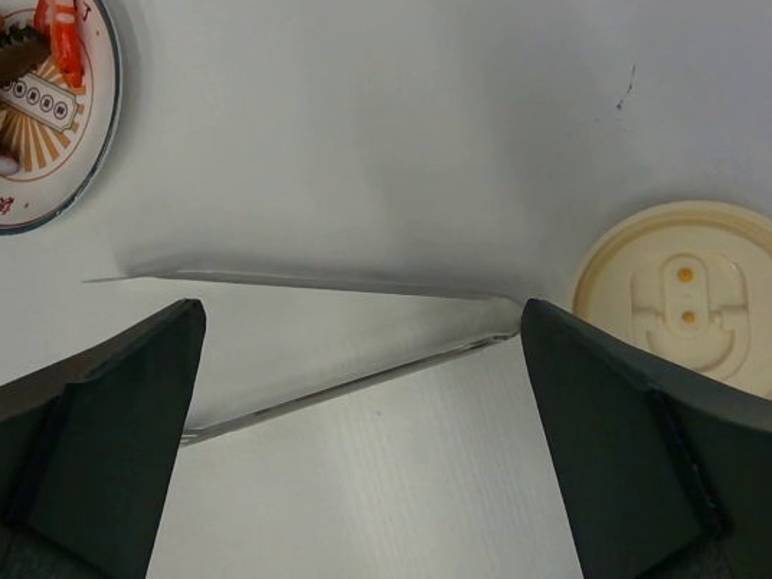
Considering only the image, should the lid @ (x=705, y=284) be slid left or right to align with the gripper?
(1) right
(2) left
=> 2
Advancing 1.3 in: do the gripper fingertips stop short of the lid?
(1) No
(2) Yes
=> 2
